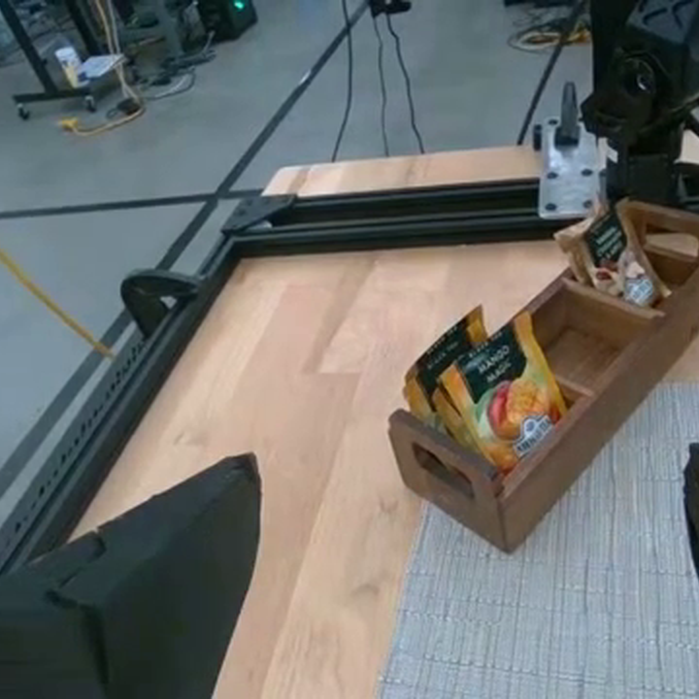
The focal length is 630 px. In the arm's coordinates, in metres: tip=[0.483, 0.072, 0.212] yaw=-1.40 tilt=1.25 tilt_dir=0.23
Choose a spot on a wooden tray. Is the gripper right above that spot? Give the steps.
Wooden tray: pixel (608, 375)
Spot straight below the gripper: below the picture
Gap right in the picture ≈ 0.072 m
Gap up in the picture ≈ 0.186 m
Picture right, in the arm's axes = (cos(yaw), sin(yaw)) = (cos(-1.40), sin(-1.40)) = (0.170, -0.985)
Picture up, in the arm's axes = (-sin(yaw), cos(yaw)) = (0.985, 0.170)
Move = gap right × picture right + gap up × picture up = 0.072 × (0.170, -0.985) + 0.186 × (0.985, 0.170) = (0.195, -0.039) m
Goal = tip + move = (0.483, 0.072) + (0.195, -0.039) = (0.678, 0.033) m
Distance to move = √(0.195² + (-0.039)²) = 0.199 m
Lined up (within 0.02 m)? 0.199 ≥ 0.02, so no
